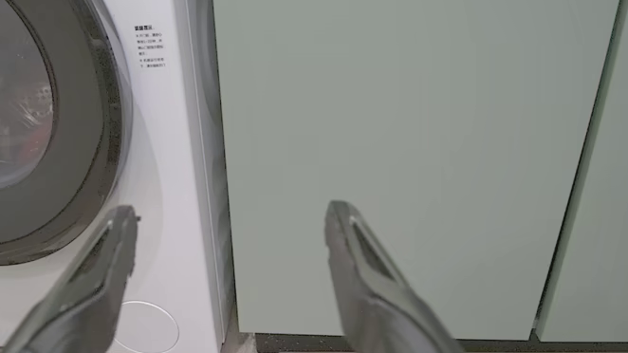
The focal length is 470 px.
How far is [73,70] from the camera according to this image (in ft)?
1.538

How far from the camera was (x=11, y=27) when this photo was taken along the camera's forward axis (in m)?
0.481

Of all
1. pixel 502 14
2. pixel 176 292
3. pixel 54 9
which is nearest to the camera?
pixel 54 9

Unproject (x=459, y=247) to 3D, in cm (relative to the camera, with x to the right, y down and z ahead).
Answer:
(18.2, 9.0, 63.8)

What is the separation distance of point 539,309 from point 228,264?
1.445ft

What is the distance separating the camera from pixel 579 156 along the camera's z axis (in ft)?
1.932

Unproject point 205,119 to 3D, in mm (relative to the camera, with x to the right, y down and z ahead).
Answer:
(-133, -69, 554)

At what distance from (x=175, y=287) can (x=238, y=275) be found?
0.095 metres

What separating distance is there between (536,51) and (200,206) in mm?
424

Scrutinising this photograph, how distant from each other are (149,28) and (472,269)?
50.8cm

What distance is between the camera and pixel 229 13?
0.479 meters

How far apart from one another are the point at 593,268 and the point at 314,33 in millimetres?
473

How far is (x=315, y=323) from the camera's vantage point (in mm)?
688

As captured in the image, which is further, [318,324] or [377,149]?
[318,324]

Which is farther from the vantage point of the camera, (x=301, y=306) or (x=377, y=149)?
(x=301, y=306)

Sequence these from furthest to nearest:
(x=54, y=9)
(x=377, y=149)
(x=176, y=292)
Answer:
(x=176, y=292)
(x=377, y=149)
(x=54, y=9)

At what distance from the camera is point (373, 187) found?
1.933ft

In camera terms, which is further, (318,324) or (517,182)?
(318,324)

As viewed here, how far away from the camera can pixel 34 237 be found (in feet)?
1.833

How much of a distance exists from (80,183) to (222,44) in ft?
0.797

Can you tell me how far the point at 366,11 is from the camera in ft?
1.615

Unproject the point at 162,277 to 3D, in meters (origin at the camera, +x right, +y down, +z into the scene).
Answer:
(-0.213, 0.146, 0.637)

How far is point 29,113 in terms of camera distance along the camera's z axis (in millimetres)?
535
